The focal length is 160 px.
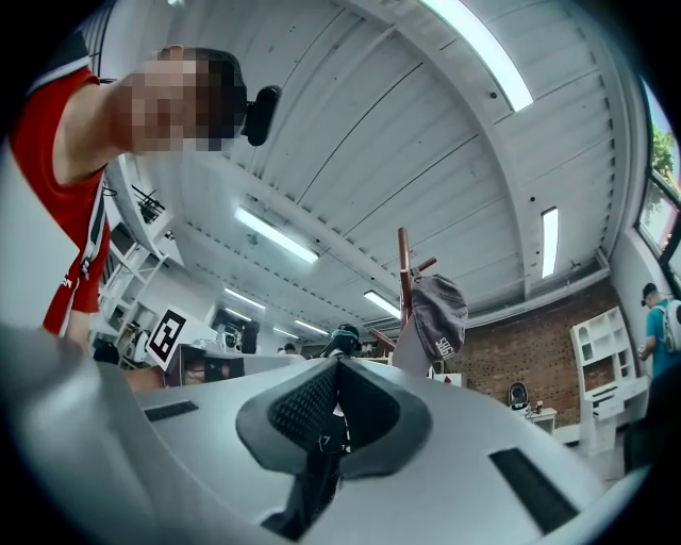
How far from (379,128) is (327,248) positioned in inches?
63.50

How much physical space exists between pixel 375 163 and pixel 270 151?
1051mm

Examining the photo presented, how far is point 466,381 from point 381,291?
8.029ft

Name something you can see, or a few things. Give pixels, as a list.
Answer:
- pole [403,269]

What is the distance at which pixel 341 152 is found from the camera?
1256 mm

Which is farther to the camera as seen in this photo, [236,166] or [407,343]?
[236,166]

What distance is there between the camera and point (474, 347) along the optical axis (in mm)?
2442

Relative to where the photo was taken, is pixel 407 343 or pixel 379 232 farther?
pixel 379 232

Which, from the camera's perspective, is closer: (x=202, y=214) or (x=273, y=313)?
(x=202, y=214)

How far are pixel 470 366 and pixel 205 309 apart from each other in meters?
7.331

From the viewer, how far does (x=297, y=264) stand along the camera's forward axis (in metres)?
2.831

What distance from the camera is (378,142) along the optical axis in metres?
1.121

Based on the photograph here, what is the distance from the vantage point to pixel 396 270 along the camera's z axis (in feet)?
7.880

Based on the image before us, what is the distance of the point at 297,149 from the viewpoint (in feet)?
4.217

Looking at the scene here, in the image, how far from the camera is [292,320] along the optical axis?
193.65 inches

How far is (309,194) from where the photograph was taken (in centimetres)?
168.3

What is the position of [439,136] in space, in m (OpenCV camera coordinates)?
(0.799, -1.113, 0.946)

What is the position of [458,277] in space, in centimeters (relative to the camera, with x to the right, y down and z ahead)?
(181.5, 5.6, 218.7)
